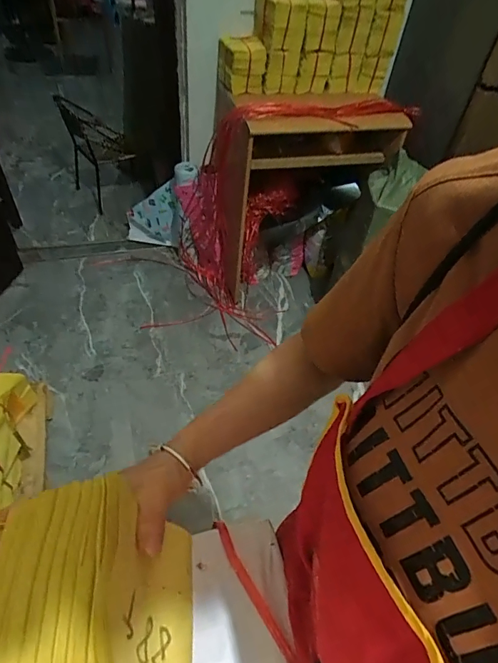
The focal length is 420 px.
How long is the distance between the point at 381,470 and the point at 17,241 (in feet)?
7.76

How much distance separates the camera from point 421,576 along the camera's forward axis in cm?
20.1

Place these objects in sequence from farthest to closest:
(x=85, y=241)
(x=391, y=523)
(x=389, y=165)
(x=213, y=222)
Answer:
1. (x=85, y=241)
2. (x=213, y=222)
3. (x=389, y=165)
4. (x=391, y=523)

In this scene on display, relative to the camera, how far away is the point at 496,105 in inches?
57.51

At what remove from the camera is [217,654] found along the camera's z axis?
38.9cm

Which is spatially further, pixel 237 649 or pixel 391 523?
pixel 237 649

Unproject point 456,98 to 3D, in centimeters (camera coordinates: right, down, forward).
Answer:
(75.9, -85.0, 152.4)

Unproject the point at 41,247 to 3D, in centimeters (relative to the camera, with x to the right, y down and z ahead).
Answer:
(-108.5, -44.2, 218.6)

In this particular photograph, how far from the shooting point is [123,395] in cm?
155.5

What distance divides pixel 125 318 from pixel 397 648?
1837 millimetres

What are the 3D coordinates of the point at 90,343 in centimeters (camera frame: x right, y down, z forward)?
(-65.7, 5.2, 173.5)

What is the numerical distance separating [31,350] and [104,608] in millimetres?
1805

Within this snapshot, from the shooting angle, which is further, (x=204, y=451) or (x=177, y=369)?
(x=177, y=369)

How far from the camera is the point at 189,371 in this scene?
1693mm

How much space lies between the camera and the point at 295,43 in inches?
60.93

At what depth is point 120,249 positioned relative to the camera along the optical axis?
230.4 cm

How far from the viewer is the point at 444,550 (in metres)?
0.19

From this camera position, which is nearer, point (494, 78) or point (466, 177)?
point (466, 177)

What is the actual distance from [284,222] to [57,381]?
1167mm

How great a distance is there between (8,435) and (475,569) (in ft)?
3.93

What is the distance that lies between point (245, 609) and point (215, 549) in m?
0.06

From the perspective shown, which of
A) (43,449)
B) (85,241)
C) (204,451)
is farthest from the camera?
(85,241)

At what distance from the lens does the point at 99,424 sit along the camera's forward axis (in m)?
1.45
